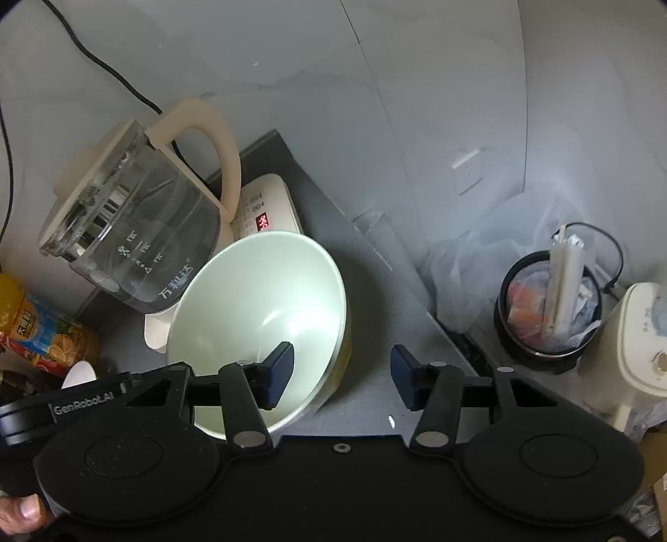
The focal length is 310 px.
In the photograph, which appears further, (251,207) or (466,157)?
(466,157)

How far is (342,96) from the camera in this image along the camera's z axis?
390 millimetres

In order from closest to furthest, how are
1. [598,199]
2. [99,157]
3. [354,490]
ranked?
[354,490], [99,157], [598,199]

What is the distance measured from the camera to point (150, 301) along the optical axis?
0.255 meters

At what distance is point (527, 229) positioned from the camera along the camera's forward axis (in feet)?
2.136

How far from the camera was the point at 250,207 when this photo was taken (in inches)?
13.40

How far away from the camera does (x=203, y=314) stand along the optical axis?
0.788ft

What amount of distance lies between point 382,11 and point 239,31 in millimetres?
198

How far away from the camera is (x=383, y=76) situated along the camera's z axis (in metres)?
0.392

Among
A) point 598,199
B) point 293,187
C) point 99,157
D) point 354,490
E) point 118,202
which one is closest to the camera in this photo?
point 354,490

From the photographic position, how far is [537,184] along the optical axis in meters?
0.707

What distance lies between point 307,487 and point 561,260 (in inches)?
24.66

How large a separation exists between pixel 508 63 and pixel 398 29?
0.293 meters

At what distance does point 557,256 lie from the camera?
50.1 cm

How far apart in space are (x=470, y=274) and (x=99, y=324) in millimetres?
772

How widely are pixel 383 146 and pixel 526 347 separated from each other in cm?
44.9

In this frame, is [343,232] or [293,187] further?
[293,187]

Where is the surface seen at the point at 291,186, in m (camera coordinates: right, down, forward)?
(-0.058, -0.106, 0.369)

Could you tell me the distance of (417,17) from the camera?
335 millimetres

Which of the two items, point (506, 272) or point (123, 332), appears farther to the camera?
point (506, 272)

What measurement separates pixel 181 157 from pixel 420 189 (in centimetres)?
44.4

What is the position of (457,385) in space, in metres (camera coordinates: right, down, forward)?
(0.034, 0.032, 0.079)

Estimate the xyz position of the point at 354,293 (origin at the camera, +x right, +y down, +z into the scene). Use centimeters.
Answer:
(1.4, 1.7, 26.4)
